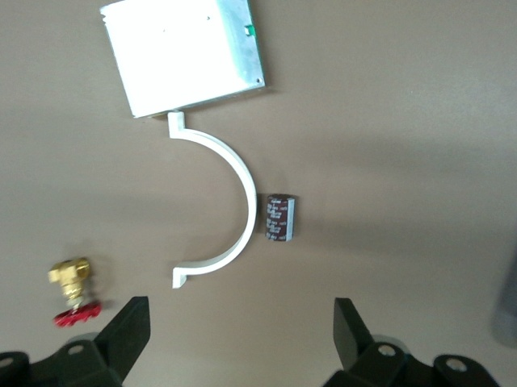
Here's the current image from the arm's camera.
Suppose a half-photo thumbnail must include the red handle at column 78, row 314. Which half, left or right, should it show?
left
Turn this picture upside down. Is the red handle at column 78, row 314 then on the left or right of the short dark cylindrical electrolytic capacitor at column 281, row 217?
right
